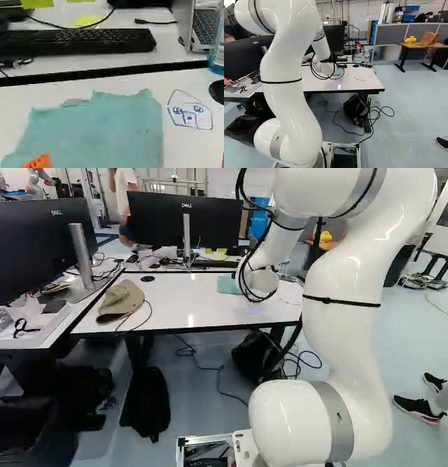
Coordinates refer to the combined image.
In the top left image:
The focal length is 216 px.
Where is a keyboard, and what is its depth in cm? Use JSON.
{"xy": [57, 41], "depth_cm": 50.5}
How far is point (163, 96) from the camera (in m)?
0.411
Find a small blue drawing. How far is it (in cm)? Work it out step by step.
Location: (189, 110)
Edges: (167, 105), (210, 112)
Apparent size = sqrt((210 - 167)^2 + (112 - 105)^2) = 44 px
True size: about 7.6 cm
Distance from the camera = focal length * true size / apparent size = 216 * 7.6 / 44 = 37.3 cm
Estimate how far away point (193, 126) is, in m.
0.350
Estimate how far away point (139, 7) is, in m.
0.781
